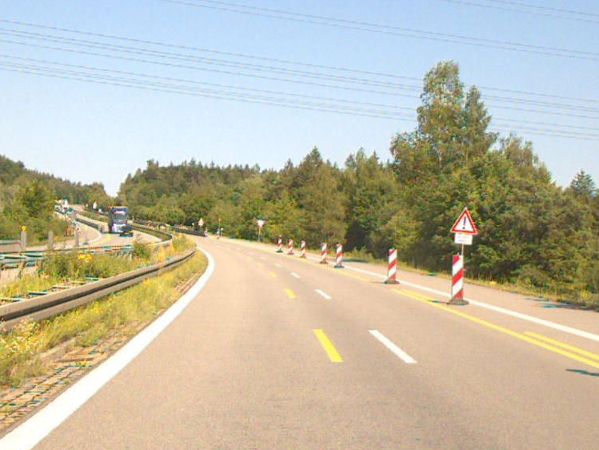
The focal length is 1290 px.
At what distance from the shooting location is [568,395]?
1272 centimetres

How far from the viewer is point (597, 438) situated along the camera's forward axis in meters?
9.85

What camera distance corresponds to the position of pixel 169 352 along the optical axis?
17027 millimetres

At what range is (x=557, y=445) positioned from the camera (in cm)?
952

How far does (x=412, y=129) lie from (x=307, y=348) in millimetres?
61884

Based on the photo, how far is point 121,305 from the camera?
77.2 feet

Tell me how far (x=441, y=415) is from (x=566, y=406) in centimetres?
140

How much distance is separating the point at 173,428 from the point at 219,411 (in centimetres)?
115

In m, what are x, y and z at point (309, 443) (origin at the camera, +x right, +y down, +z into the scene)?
(0.07, 1.54, 9.56)

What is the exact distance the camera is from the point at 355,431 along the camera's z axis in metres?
10.1

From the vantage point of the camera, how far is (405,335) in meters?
19.9

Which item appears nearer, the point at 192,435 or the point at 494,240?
the point at 192,435

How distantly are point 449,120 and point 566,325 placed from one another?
183 ft

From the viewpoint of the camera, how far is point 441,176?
75789 mm

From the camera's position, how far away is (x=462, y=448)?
370 inches

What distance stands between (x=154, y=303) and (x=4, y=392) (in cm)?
1558

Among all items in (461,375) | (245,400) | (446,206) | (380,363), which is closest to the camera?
(245,400)

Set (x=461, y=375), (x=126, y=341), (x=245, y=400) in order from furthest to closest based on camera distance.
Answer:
(x=126, y=341) → (x=461, y=375) → (x=245, y=400)

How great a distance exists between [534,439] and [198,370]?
5.62 metres

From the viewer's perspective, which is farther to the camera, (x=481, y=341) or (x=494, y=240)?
(x=494, y=240)

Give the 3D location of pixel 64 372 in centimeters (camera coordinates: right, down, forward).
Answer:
(-262, 157, 1434)

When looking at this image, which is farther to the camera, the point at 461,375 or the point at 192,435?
the point at 461,375

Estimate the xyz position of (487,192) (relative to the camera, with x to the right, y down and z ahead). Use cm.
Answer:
(916, -150, 6300)
